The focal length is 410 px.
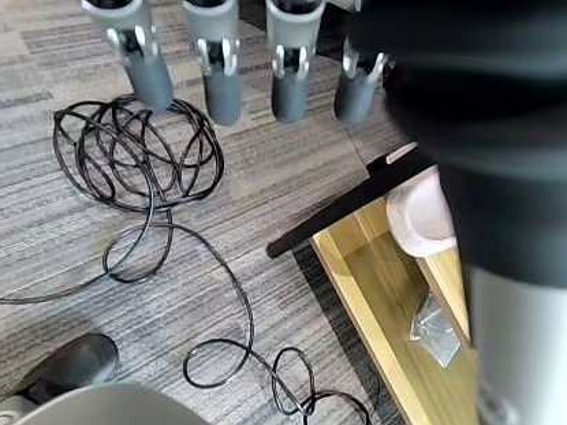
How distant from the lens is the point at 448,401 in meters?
0.55

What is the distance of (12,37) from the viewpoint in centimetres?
53.4

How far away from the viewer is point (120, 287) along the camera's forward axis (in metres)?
0.50

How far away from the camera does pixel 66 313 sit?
0.46m

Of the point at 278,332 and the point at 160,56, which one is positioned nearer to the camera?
the point at 160,56

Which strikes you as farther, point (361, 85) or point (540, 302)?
point (361, 85)

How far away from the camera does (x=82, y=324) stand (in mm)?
466

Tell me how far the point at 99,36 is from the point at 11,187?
0.824 ft

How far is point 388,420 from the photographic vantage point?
0.61 metres

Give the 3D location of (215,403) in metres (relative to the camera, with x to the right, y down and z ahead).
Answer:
(-0.088, 0.242, 0.506)

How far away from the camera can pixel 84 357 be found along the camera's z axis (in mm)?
431

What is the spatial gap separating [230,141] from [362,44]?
0.59 metres

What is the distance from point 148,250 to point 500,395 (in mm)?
505

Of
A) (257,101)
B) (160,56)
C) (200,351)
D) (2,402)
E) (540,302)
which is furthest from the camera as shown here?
(257,101)

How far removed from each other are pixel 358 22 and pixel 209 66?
6.9 cm

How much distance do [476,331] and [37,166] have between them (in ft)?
1.80

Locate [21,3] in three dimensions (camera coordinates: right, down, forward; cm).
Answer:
(-34.5, -27.3, 55.3)

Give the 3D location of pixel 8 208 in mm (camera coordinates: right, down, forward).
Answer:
(-317, -4, 470)

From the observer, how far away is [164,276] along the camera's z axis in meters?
0.53

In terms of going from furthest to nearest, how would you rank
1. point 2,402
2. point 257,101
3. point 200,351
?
1. point 257,101
2. point 200,351
3. point 2,402

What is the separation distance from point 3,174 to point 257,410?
0.42m

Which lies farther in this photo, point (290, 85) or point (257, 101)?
point (257, 101)

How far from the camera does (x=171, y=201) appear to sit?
0.56 meters
